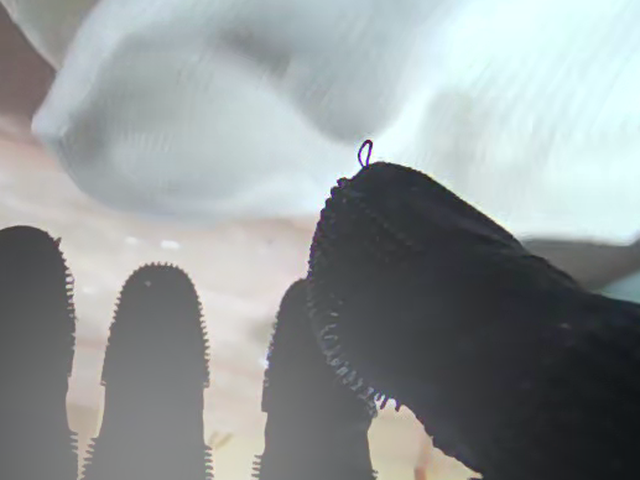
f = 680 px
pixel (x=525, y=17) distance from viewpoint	10 cm
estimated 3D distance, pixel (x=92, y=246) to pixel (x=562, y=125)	12 cm
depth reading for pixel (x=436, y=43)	10 cm
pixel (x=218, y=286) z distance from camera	21 cm
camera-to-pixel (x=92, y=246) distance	18 cm
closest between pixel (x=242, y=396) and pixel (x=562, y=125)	pixel (x=562, y=125)
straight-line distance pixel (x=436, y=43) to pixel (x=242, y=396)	27 cm
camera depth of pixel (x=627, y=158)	12 cm
